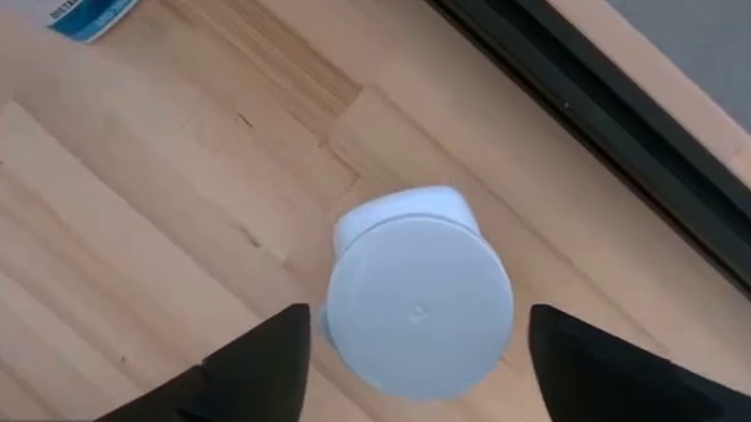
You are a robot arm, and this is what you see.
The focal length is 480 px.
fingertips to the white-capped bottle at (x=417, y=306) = 0.5 inches
